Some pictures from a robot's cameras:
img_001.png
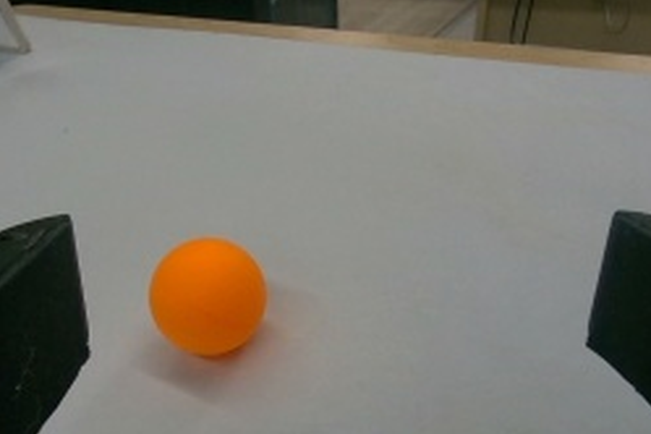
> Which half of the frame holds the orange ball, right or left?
Left
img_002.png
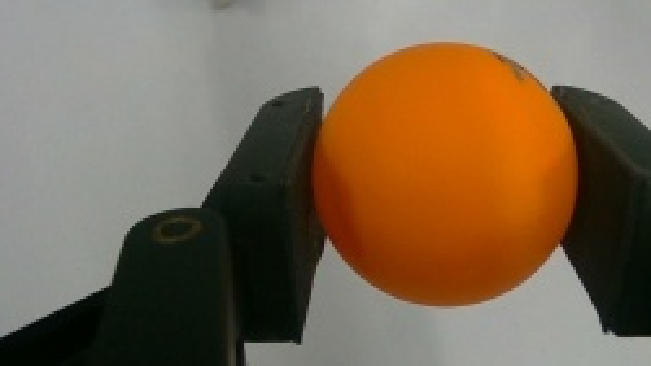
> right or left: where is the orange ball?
Right
